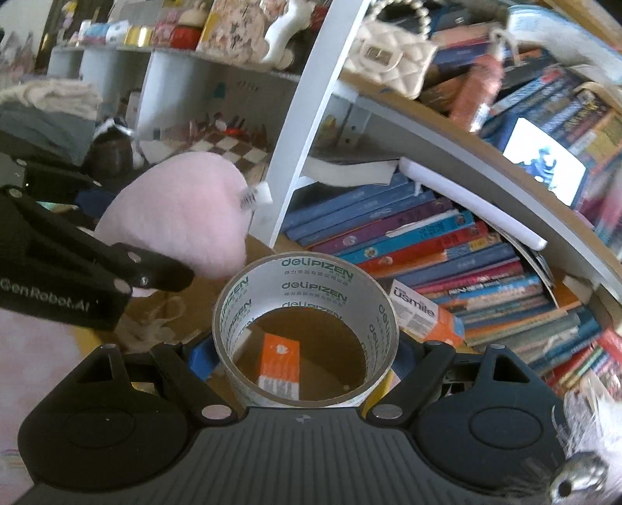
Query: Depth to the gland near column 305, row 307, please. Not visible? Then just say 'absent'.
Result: absent
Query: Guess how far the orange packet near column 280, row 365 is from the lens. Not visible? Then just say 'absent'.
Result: I'd estimate 27.5 cm.
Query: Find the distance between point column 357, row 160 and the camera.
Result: It's 38.0 cm away.
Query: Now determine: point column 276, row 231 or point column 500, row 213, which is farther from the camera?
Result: I'd go with point column 276, row 231.
